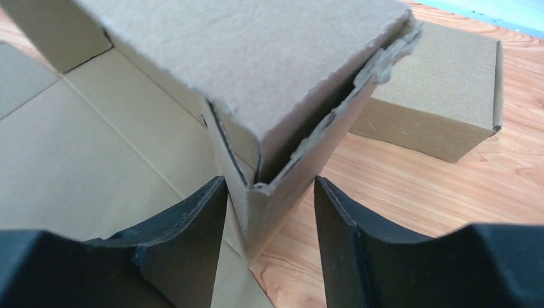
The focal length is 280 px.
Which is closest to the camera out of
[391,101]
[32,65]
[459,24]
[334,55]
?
[334,55]

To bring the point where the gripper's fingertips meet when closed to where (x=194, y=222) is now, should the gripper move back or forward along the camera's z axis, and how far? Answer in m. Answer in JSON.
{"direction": "back", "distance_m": 0.062}

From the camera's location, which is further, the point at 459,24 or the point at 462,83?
the point at 459,24

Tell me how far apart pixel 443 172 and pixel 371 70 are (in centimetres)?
21.0

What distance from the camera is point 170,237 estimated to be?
7.2cm

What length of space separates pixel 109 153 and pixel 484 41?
34.2cm

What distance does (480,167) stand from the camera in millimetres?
245

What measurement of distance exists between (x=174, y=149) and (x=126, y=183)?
0.051 metres

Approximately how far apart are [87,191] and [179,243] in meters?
0.211

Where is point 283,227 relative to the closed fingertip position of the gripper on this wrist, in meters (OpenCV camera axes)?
(0.018, 0.043, 0.076)

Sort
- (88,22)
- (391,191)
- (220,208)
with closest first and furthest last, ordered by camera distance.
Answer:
1. (220,208)
2. (391,191)
3. (88,22)

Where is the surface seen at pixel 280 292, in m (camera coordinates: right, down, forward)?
(0.008, 0.106, 0.208)

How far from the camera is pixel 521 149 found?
0.251m

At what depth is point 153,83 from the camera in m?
0.277

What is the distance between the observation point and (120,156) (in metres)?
0.248

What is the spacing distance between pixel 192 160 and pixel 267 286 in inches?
4.83

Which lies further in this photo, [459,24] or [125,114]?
[459,24]

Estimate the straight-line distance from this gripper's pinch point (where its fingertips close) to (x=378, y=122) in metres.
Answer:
0.139

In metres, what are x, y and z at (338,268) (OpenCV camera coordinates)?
(0.022, 0.036, 0.085)

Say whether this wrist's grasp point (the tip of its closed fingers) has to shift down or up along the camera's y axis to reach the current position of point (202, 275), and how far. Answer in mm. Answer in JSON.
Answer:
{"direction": "down", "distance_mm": 25}

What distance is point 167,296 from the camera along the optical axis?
0.067m

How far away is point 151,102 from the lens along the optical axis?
268mm

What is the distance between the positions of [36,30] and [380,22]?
0.287 meters

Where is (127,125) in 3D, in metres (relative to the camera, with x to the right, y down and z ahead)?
(-0.133, -0.026, 0.259)

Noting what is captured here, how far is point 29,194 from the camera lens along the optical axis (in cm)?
23.4

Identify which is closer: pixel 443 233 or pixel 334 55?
pixel 334 55

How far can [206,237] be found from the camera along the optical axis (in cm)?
10.0
